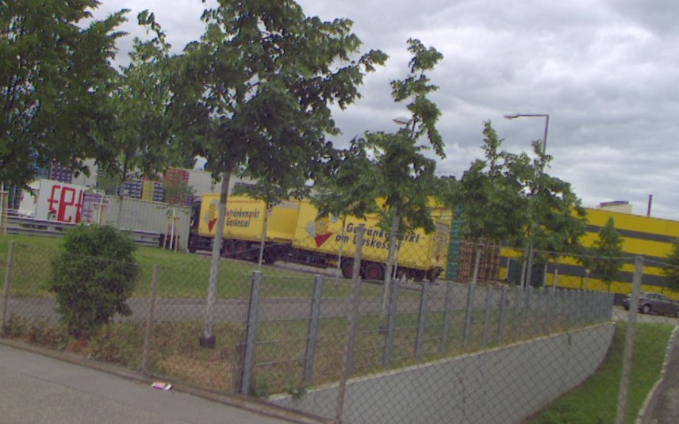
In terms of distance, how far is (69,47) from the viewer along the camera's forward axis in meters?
18.4

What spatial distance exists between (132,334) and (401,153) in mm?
6726

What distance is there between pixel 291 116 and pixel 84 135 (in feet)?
30.2

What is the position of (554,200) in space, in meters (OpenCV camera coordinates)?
(6.83, -0.33, 26.34)

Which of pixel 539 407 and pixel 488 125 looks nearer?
pixel 539 407

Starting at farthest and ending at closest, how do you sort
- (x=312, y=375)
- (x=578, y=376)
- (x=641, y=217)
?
(x=641, y=217) → (x=578, y=376) → (x=312, y=375)

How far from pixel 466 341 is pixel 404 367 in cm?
293

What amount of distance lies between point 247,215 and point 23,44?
2927cm

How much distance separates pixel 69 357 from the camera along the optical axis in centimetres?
755

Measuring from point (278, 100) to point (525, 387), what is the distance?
11.5 m

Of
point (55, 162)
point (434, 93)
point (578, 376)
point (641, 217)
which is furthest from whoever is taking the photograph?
point (641, 217)

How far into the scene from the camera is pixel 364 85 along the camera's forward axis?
9177 millimetres

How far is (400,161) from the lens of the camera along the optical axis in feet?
47.0

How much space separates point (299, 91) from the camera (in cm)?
979

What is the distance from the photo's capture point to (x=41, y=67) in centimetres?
1734

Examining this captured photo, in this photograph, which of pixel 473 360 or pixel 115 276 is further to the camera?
pixel 473 360

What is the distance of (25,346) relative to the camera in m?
7.77

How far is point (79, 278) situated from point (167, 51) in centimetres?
283

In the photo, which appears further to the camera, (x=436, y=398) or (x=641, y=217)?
(x=641, y=217)

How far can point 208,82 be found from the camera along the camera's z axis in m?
8.73

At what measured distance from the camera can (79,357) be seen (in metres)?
7.49

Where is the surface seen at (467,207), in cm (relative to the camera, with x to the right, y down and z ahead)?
(325, -10, 2097)

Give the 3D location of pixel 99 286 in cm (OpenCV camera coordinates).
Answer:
(-289, 86, 912)
